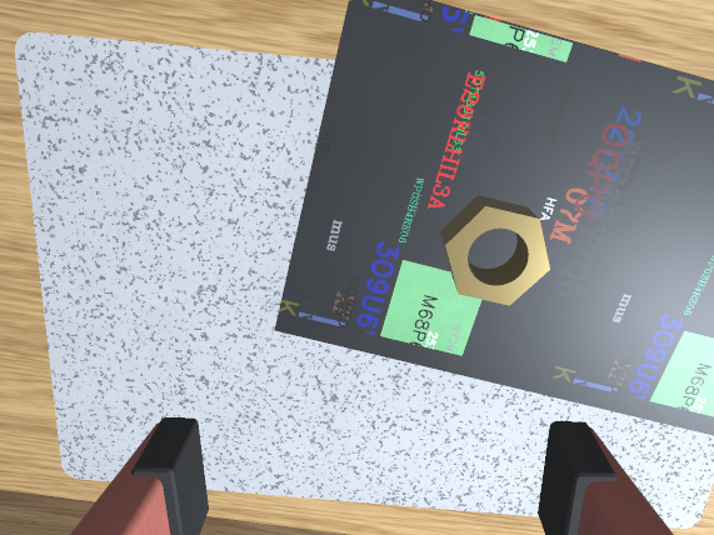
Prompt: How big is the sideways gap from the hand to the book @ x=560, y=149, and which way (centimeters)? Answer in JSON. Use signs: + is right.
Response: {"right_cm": 7.7}

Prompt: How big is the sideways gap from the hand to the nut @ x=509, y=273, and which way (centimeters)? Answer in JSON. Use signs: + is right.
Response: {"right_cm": 5.8}

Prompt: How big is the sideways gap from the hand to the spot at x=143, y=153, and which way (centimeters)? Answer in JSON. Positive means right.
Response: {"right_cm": -10.4}

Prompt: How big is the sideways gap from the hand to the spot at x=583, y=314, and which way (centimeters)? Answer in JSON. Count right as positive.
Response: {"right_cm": 9.6}

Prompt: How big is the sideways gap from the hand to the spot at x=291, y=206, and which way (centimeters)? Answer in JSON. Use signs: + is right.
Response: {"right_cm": -3.8}

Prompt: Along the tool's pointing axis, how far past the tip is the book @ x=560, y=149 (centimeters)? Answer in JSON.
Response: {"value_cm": 13.9}

